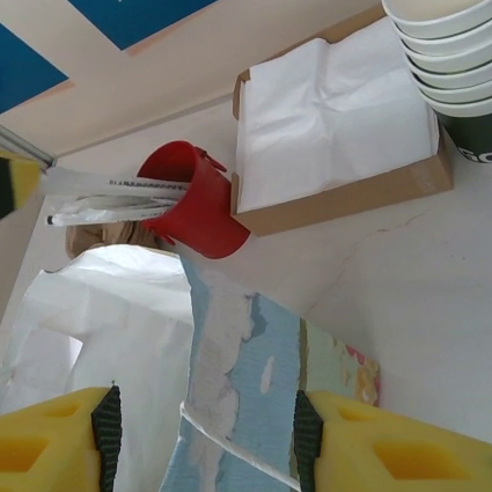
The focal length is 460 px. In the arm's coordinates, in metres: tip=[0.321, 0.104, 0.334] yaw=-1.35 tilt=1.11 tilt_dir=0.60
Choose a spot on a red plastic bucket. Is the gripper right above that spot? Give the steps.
Red plastic bucket: pixel (199, 222)
Going straight down, the gripper lands at: (474, 477)
Offset right in the image ≈ -0.189 m
Offset up in the image ≈ 0.243 m
Image right, in the arm's axes = (cos(yaw), sin(yaw)) = (cos(-1.35), sin(-1.35)) = (0.219, -0.976)
Image up, in the arm's axes = (-sin(yaw), cos(yaw)) = (0.976, 0.219)
Move = offset right * image right + offset up * image up = -0.189 * (0.219, -0.976) + 0.243 * (0.976, 0.219) = (0.196, 0.238) m
New position = tip + move = (0.321, 0.104) + (0.196, 0.238) = (0.517, 0.342) m
Length of the move = sqrt(0.196^2 + 0.238^2) = 0.308 m
Lined up (within 0.02 m)? 0.308 >= 0.02, so no
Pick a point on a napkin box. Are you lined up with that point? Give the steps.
Napkin box: pixel (428, 176)
Going straight down, the gripper lands at: (474, 477)
Offset right in the image ≈ 0.029 m (measured in the arm's xy plane; from this camera angle, the point appears left of the landing spot)
Offset up in the image ≈ 0.232 m
Image right, in the arm's axes = (cos(yaw), sin(yaw)) = (cos(-1.35), sin(-1.35)) = (0.219, -0.976)
Image up, in the arm's axes = (-sin(yaw), cos(yaw)) = (0.976, 0.219)
Move = offset right * image right + offset up * image up = 0.029 * (0.219, -0.976) + 0.232 * (0.976, 0.219) = (0.233, 0.023) m
New position = tip + move = (0.321, 0.104) + (0.233, 0.023) = (0.554, 0.127) m
Length of the move = sqrt(0.233^2 + 0.023^2) = 0.234 m
Lined up (within 0.02 m)? 0.234 >= 0.02, so no
